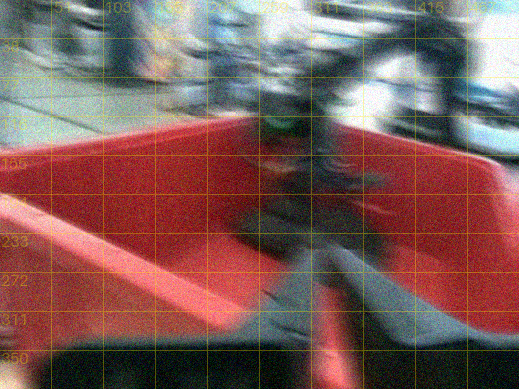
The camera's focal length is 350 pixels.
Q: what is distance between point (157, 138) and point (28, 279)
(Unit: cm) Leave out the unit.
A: 21.1
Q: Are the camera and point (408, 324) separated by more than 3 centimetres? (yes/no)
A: yes
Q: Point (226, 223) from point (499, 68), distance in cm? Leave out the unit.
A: 465.9
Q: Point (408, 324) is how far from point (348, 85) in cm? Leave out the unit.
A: 47.6
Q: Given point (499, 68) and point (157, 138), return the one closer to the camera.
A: point (157, 138)
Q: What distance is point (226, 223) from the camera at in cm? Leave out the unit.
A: 59.6
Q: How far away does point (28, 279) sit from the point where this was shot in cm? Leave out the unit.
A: 25.4
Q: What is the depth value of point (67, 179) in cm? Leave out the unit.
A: 33.4
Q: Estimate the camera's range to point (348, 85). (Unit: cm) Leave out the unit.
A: 48.7
